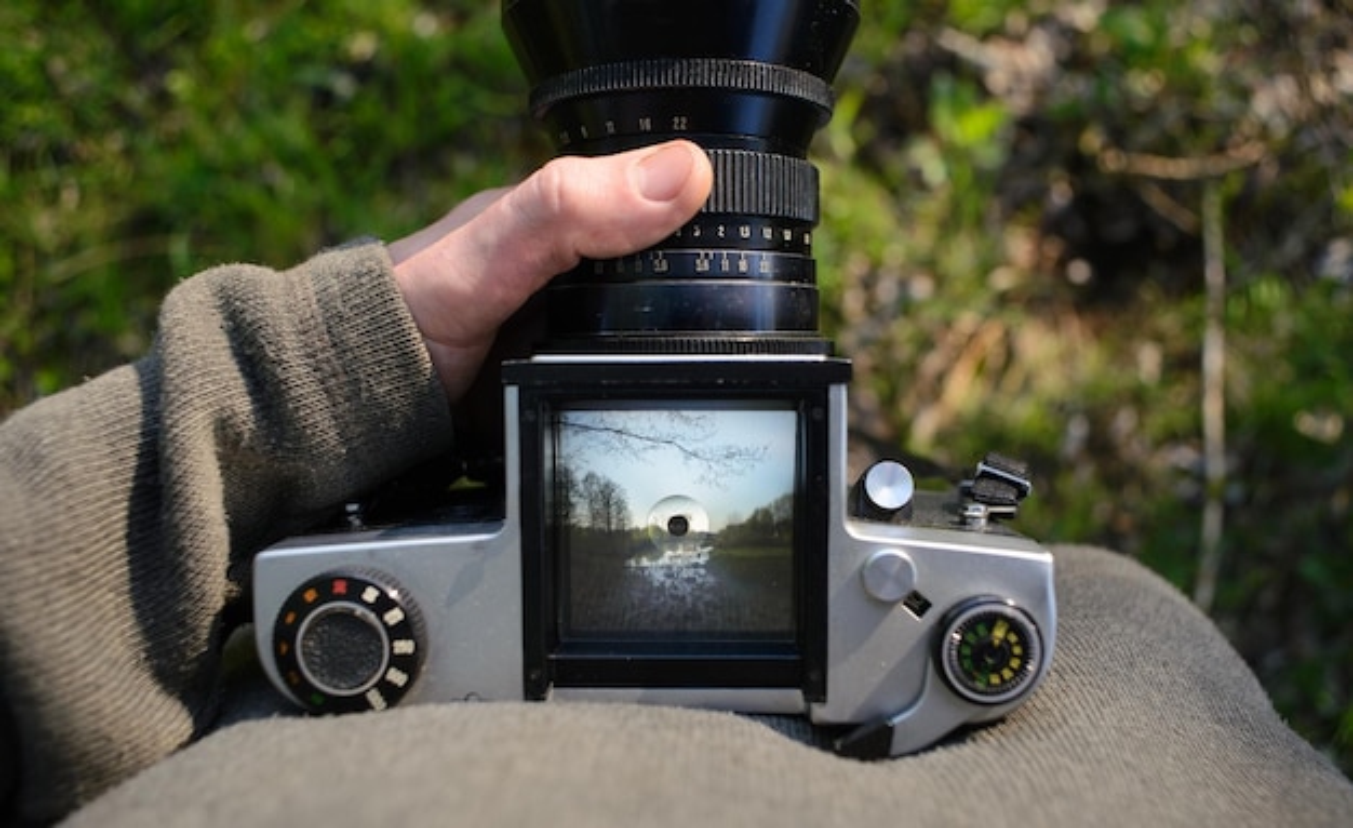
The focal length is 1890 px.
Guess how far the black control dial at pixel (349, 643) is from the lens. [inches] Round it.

Approx. 16 in

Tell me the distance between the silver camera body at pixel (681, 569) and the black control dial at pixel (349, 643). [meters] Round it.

Approx. 0.07 m

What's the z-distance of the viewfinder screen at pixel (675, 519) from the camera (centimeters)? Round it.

Approx. 40 cm

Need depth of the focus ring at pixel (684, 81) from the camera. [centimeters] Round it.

Approx. 41 cm

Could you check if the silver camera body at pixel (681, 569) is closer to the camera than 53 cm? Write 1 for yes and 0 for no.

1

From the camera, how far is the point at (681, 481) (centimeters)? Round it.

Approx. 40 cm

